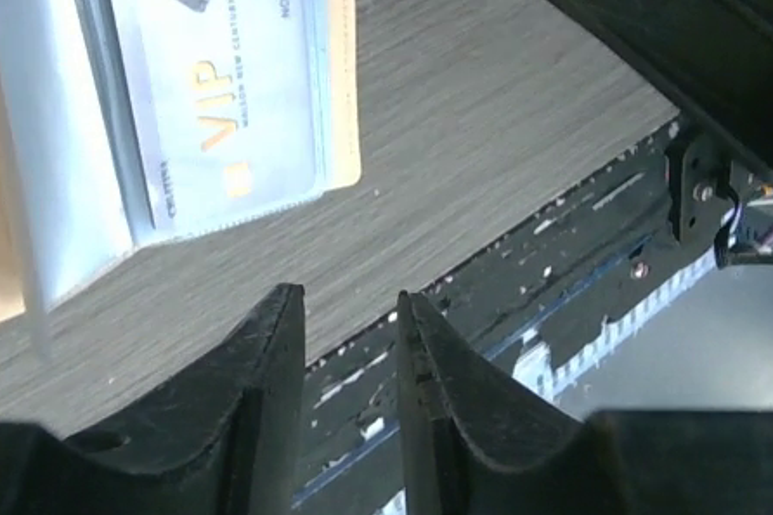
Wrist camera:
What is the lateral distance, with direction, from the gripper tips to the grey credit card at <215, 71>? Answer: Something like 38 mm left.
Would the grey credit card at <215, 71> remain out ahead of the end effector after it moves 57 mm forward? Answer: yep
